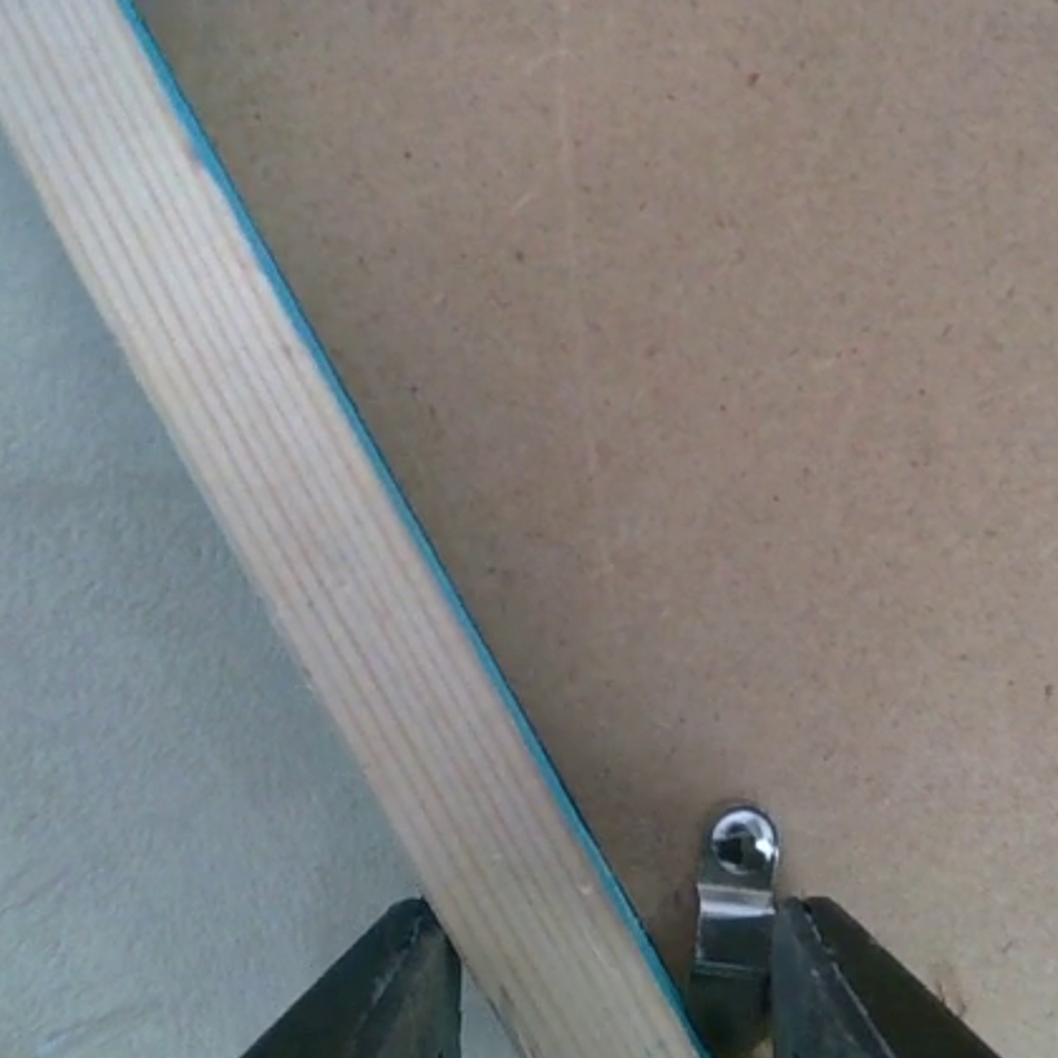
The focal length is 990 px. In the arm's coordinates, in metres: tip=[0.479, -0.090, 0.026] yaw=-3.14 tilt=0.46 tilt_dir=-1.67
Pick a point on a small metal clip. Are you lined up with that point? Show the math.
Small metal clip: pixel (736, 880)
Where the gripper would land: (616, 956)
Error right in the picture ≈ 0.014 m
Error up in the picture ≈ 0.005 m
Picture right, in the arm's axes = (cos(yaw), sin(yaw)) = (cos(-3.14), sin(-3.14)) = (-1.000, -0.002)
Picture up, in the arm's axes = (-sin(yaw), cos(yaw)) = (0.002, -1.000)
Move = error right × picture right + error up × picture up = 0.014 × (-1.000, -0.002) + 0.005 × (0.002, -1.000) = (-0.014, -0.005) m
Goal = tip + move = (0.479, -0.090) + (-0.014, -0.005) = (0.465, -0.095) m
Distance to move = √((-0.014)² + (-0.005)²) = 0.015 m
Lined up (within 0.02 m)? 0.015 < 0.02, so yes
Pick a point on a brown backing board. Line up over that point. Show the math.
Brown backing board: pixel (882, 396)
Where the gripper would land: (616, 956)
Error right in the picture ≈ 0.031 m
Error up in the picture ≈ 0.057 m
Picture right, in the arm's axes = (cos(yaw), sin(yaw)) = (cos(-3.14), sin(-3.14)) = (-1.000, -0.002)
Picture up, in the arm's axes = (-sin(yaw), cos(yaw)) = (0.002, -1.000)
Move = error right × picture right + error up × picture up = 0.031 × (-1.000, -0.002) + 0.057 × (0.002, -1.000) = (-0.031, -0.057) m
Goal = tip + move = (0.479, -0.090) + (-0.031, -0.057) = (0.448, -0.147) m
Distance to move = √((-0.031)² + (-0.057)²) = 0.065 m
Lined up already (within 0.02 m)? 0.065 ≥ 0.02, so no
